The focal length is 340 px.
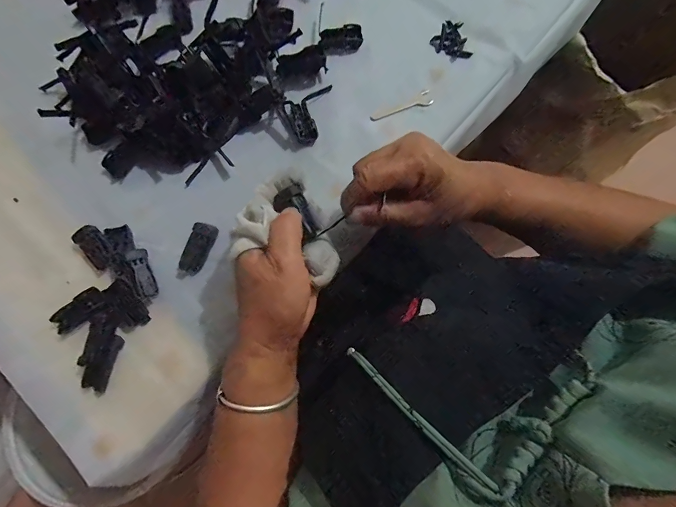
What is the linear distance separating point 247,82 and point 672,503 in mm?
424

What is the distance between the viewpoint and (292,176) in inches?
10.84

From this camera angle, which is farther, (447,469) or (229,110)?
(229,110)

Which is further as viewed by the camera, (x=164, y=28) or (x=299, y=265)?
(x=164, y=28)

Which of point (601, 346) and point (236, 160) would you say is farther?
point (236, 160)

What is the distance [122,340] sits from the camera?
0.312 metres

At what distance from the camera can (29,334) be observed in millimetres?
308

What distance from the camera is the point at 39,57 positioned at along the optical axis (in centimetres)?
38.3

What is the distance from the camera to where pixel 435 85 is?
1.203ft

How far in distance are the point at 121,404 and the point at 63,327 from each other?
8.7cm

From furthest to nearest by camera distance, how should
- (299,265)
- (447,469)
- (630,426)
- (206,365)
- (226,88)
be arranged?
(226,88), (206,365), (299,265), (447,469), (630,426)

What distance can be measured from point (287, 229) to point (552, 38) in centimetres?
38.4

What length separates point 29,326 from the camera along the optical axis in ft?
1.023

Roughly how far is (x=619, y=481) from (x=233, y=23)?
453mm

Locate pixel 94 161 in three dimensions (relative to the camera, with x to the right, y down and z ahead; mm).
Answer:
(-254, -95, 357)

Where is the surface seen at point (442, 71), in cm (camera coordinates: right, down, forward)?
(11.3, -19.6, 36.9)

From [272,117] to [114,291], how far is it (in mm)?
230

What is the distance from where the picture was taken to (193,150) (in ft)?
1.145

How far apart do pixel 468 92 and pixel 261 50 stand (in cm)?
22.8

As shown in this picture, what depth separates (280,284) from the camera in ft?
0.746

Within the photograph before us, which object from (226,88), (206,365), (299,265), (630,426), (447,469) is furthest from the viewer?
(226,88)

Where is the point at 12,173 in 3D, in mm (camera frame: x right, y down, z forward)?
(-337, -83, 355)

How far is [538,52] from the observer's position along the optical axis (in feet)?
1.261
